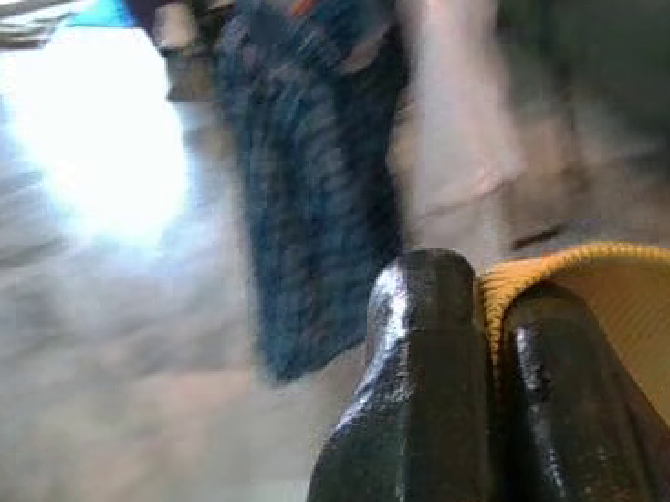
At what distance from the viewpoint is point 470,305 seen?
81 millimetres

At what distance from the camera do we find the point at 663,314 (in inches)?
3.95

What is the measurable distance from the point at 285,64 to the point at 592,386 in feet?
2.064

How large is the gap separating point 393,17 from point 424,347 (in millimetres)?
635

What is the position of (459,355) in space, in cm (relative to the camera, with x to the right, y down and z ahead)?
(1.2, 1.0, 7.2)

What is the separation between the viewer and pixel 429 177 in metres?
0.636

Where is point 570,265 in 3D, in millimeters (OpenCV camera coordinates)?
(30, 2, 93)

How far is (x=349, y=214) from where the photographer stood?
0.710 metres

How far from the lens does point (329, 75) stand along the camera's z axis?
671 mm

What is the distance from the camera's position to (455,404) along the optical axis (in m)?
0.066

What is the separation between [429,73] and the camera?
0.615 m

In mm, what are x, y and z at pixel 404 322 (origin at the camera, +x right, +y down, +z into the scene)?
(7, 7, 78)

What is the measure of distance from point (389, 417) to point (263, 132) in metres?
0.643

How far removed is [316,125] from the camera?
0.675 m

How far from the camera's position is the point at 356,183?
0.713 metres

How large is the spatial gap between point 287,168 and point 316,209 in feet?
0.153
